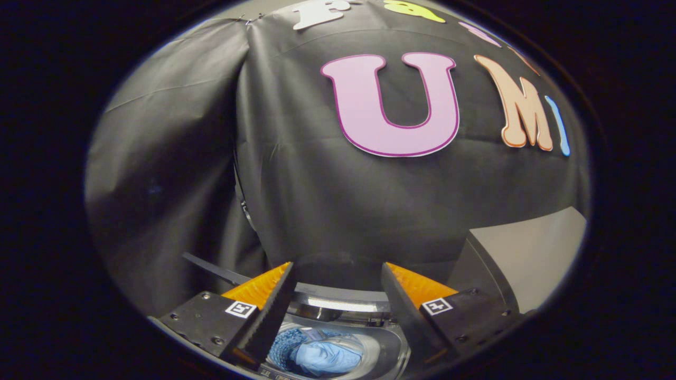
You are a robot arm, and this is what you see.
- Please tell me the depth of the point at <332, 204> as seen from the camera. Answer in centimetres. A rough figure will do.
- about 32 cm
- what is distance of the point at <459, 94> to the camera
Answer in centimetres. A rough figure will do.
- about 20 cm
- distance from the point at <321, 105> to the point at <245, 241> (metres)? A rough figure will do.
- about 0.37 m
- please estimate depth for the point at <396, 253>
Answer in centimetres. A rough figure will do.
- about 31 cm
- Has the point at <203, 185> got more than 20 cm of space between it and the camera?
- yes
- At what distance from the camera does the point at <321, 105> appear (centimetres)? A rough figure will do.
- about 27 cm
